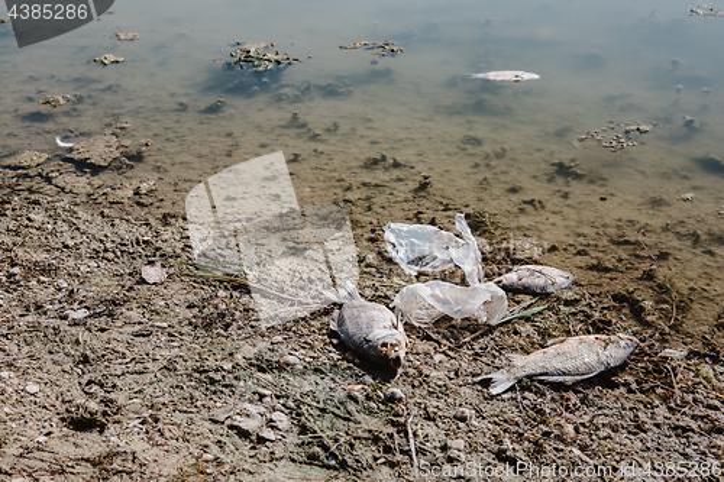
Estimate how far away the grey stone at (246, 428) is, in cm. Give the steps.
Edge pixels: (229, 421), (259, 429)
Real span ≈ 16.0 cm
Span in the image = √((259 - 229)² + (429 - 421)²) = 31 px
Focal length ≈ 410 px
Distance from the camera = focal length · real span / span in the image = 410 · 16.0 / 31 = 211.6 cm
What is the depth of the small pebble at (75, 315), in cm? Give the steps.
Edge pixels: (63, 315), (89, 313)
Real span ≈ 17.4 cm
Span in the image = √((89 - 63)² + (315 - 313)²) = 26 px
Distance from the camera = focal length · real span / span in the image = 410 · 17.4 / 26 = 274.4 cm
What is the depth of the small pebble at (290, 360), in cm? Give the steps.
Edge pixels: (280, 358), (300, 362)
Real span ≈ 12.8 cm
Span in the image = √((300 - 280)² + (362 - 358)²) = 20 px
Distance from the camera = focal length · real span / span in the image = 410 · 12.8 / 20 = 262.4 cm
